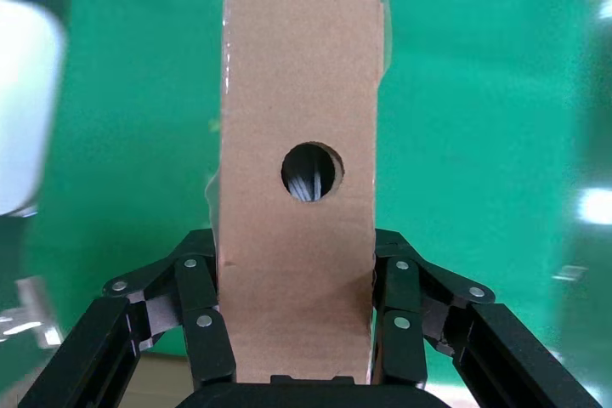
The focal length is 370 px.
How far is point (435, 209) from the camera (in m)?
0.407
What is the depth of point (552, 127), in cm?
41.3
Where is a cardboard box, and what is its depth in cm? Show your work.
Pixel: (303, 70)
Edges: (220, 188), (374, 192)
Size in the image = √((374 − 220)² + (192 − 188)²) = 154 px
Physical size ≈ 4.8 cm
Depth = focal length × physical size / size in the image = 370 × 4.8 / 154 = 11.5 cm
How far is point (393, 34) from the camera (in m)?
0.415
